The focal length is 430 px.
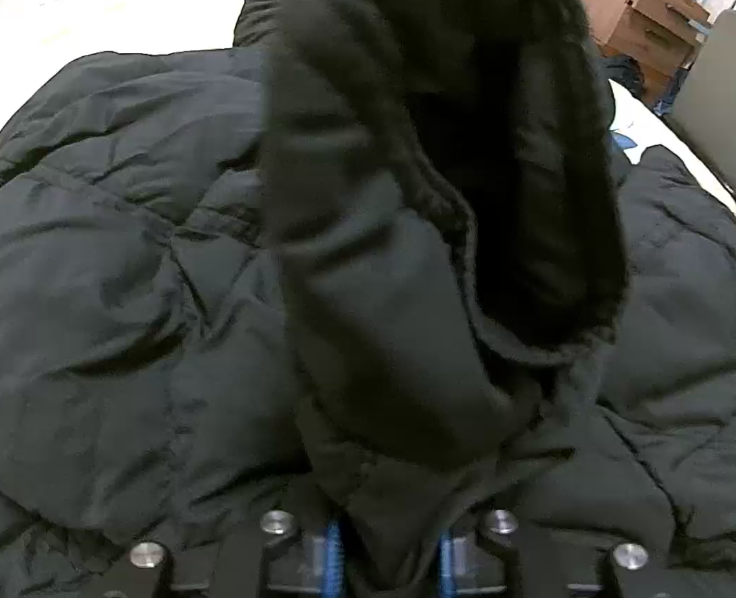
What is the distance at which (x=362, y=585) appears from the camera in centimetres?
8.0

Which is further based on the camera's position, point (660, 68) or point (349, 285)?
point (660, 68)

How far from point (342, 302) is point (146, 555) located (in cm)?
5.9

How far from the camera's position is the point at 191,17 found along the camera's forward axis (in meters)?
0.454

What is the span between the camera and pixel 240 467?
0.313 feet

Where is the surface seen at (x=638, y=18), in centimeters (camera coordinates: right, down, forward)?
(105.8, -116.1, 119.9)

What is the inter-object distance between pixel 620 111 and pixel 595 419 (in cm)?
63.4

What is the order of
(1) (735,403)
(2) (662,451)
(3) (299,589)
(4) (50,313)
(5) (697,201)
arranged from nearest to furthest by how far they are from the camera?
(3) (299,589)
(4) (50,313)
(2) (662,451)
(1) (735,403)
(5) (697,201)

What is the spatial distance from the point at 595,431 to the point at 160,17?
64.8 cm

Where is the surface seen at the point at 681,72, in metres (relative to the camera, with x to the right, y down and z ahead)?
(1.354, -1.040, 1.326)

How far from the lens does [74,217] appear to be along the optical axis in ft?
0.407

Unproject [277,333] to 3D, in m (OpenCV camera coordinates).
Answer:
(-0.024, 0.009, 0.111)

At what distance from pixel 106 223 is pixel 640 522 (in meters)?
0.213

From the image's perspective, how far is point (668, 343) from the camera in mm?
137

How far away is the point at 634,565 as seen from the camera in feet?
0.178

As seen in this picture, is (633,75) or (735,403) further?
(633,75)

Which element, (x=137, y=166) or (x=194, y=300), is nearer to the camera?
(x=194, y=300)

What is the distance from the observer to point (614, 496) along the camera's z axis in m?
0.117

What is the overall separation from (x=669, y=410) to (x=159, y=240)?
0.197 m

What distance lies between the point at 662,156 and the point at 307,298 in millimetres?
329

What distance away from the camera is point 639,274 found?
14.8 cm

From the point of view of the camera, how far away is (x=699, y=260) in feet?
0.507

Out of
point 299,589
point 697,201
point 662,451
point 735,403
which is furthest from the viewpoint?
point 697,201
